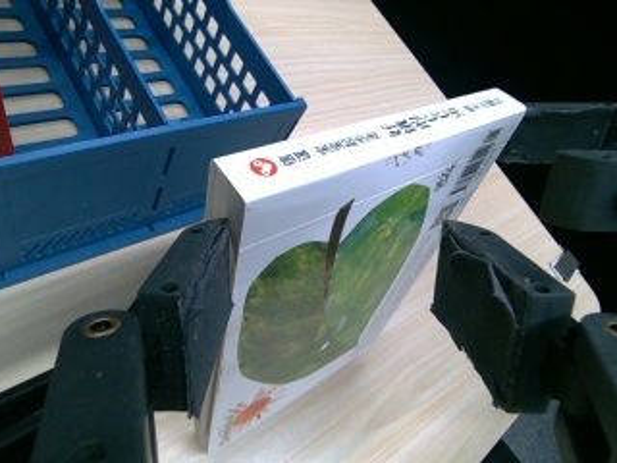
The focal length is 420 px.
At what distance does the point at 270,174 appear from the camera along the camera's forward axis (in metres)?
0.087

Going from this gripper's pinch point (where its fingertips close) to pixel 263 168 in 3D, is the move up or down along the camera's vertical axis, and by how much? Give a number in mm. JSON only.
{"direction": "up", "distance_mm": 20}

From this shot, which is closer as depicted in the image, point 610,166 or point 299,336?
point 610,166

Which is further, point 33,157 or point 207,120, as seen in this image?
point 207,120

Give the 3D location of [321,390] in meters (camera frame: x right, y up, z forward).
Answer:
(0.008, -0.100, 0.263)

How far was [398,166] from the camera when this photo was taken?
0.113 m

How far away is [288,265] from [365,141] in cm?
3.7

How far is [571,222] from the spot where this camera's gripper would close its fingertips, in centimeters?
7.6

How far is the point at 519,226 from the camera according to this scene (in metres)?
0.456

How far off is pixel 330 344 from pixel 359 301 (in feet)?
0.103

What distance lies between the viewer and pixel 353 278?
0.548 feet

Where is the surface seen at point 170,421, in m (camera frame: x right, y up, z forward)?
(-0.072, -0.099, 0.216)

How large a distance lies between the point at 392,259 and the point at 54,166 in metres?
0.144

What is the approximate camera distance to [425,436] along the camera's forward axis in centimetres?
28.1

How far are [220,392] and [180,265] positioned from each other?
0.106 metres

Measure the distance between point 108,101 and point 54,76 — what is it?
0.072 metres

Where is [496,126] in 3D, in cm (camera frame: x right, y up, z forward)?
(6.9, 3.8, 15.3)

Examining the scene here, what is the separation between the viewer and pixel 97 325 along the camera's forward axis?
64 millimetres

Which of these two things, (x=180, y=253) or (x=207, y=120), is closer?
(x=180, y=253)

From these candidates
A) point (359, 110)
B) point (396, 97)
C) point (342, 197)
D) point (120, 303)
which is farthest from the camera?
point (396, 97)

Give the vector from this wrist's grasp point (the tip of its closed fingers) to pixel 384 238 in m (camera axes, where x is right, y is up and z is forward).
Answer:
(0.020, 0.004, 0.042)

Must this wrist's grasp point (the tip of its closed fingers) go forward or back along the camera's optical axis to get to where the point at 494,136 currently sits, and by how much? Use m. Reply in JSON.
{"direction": "forward", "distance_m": 0.046}

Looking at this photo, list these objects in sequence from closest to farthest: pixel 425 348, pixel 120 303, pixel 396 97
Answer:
pixel 120 303
pixel 425 348
pixel 396 97

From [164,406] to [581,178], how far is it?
126mm

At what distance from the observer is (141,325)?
0.067 metres

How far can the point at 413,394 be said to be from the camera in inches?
11.53

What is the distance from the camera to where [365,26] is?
1.710ft
